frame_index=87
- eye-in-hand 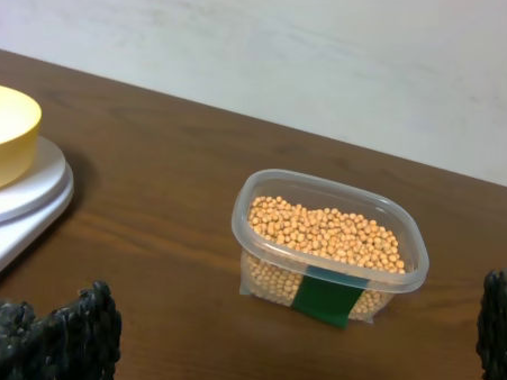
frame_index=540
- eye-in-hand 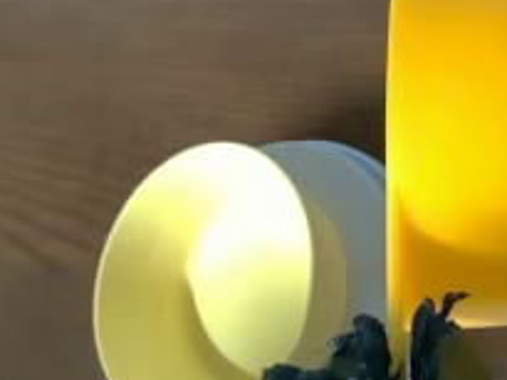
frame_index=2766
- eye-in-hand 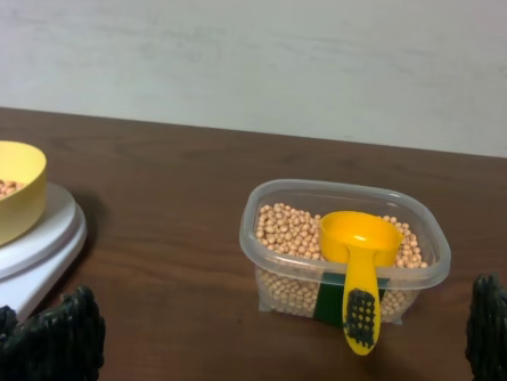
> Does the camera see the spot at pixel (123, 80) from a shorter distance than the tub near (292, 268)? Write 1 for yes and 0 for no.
0
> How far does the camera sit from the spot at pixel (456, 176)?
531 mm
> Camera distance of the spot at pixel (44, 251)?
303 mm
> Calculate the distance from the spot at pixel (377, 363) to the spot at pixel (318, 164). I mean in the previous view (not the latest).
293 mm
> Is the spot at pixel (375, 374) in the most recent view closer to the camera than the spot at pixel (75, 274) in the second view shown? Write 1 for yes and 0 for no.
1
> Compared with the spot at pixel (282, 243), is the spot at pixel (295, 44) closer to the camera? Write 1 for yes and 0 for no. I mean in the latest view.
0
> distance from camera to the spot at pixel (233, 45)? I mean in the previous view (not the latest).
487 mm
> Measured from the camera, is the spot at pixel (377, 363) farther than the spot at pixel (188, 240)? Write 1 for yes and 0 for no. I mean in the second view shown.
0
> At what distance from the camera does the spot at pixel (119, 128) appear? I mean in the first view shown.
492 mm
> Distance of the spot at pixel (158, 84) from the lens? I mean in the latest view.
592 mm
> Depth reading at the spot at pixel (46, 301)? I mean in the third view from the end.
272 mm
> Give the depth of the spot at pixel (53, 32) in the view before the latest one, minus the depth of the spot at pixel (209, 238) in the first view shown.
246 mm
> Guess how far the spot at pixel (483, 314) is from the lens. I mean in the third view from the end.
84 mm
